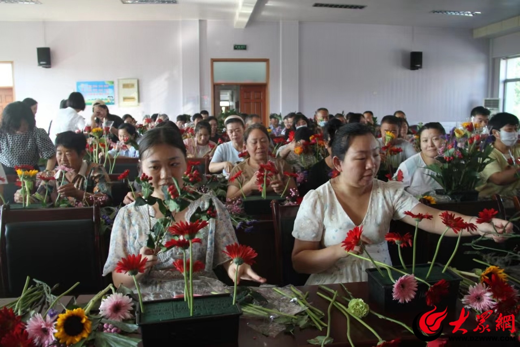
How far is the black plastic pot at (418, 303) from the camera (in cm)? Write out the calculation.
Edges: (368, 289), (459, 287)
Real span ≈ 23.2 cm
Span in pixels = √((459 − 368)² + (289 − 287)²) = 91 px
Focal length ≈ 450 px
Depth = focal length × real span / span in pixels = 450 × 23.2 / 91 = 114.7 cm
